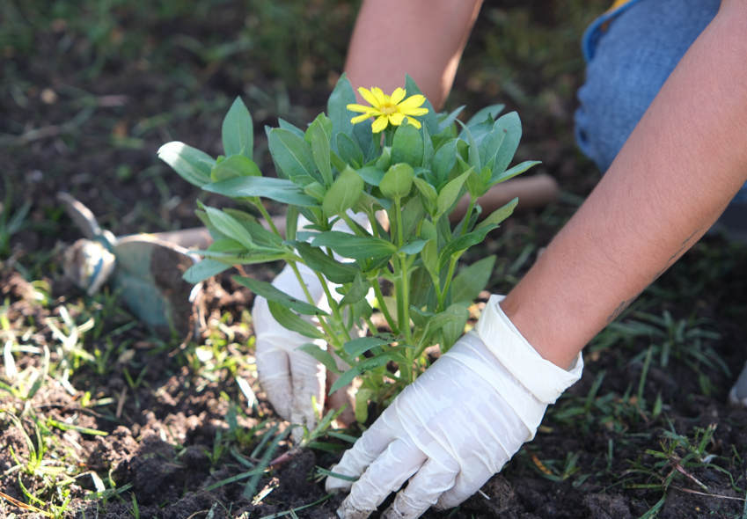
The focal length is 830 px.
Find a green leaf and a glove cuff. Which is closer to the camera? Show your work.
Green leaf: at (263, 190), depth ≈ 60.2 cm
Glove cuff: at (523, 355), depth ≈ 68.7 cm
Depths: 60.2 < 68.7
Answer: green leaf
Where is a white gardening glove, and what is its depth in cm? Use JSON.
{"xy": [294, 363], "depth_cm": 79.5}
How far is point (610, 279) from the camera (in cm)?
67.1
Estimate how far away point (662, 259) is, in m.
0.668
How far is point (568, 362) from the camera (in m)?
0.697
